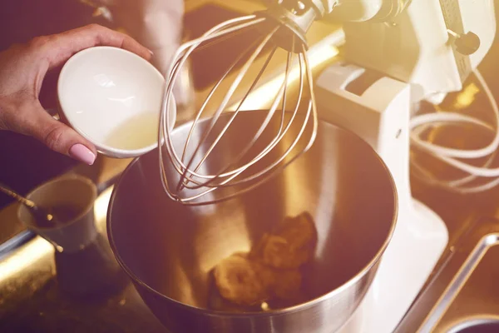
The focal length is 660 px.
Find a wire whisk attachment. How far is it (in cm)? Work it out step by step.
Location: (224, 126)
Opposite edges: (183, 203), (293, 35)
Apparent size = √((293 - 183)² + (203 - 35)²) = 201 px
Real size ≈ 15.4 cm
Depth = focal length · real size / apparent size = 660 · 15.4 / 201 = 50.6 cm
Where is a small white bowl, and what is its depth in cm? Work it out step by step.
Location: (113, 100)
Opposite edges: (71, 57), (156, 146)
Apparent size = √((156 - 71)² + (146 - 57)²) = 123 px
Real size ≈ 9.3 cm
Depth = focal length · real size / apparent size = 660 · 9.3 / 123 = 49.9 cm
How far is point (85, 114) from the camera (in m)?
0.49
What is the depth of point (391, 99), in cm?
47.7
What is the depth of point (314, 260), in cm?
53.7
